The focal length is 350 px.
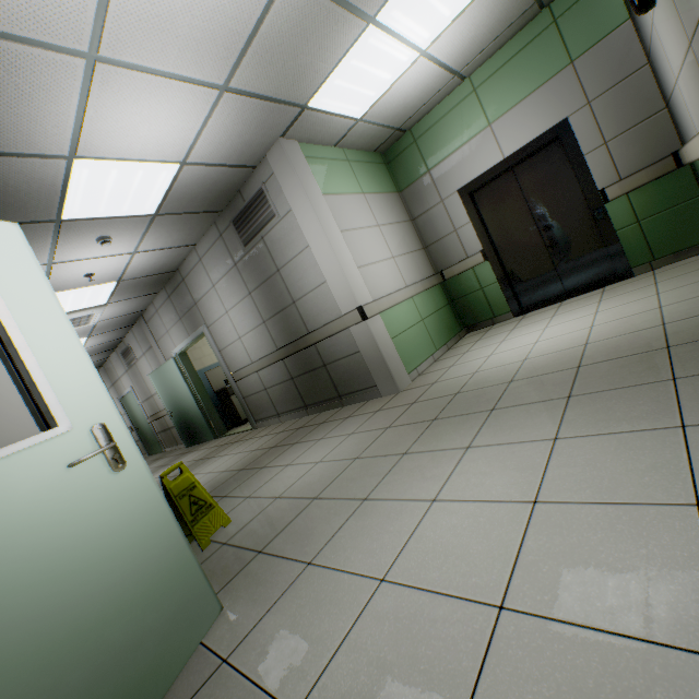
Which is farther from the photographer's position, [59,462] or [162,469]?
[162,469]

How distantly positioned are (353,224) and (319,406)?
2.65 m

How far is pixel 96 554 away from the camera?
1.32m

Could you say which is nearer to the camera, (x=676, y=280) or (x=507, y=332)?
(x=676, y=280)

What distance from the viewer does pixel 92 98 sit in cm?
254

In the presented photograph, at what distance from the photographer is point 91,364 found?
1.60 m

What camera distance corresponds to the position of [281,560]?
1.91 meters

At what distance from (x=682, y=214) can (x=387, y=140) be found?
386cm

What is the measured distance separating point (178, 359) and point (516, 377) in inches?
276

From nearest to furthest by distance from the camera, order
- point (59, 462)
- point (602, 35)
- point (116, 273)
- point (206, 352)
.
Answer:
point (59, 462), point (602, 35), point (116, 273), point (206, 352)

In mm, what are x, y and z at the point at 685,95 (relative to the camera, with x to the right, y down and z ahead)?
(2575, -1947, 2680)

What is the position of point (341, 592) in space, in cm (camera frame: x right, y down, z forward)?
(-3, 102, 147)

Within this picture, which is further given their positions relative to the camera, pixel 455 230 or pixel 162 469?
pixel 162 469

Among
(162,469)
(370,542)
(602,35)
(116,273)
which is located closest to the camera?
(370,542)

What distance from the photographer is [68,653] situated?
3.76ft

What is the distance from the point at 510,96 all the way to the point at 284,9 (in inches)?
129

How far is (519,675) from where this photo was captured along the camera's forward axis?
0.90 m

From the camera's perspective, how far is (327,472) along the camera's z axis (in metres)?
2.85

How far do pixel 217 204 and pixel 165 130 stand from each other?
170cm

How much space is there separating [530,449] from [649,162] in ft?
13.7

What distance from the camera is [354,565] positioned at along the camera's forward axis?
5.24 ft

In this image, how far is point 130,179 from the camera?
3.55 m

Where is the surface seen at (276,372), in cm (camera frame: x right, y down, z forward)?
(-118, 38, 567)
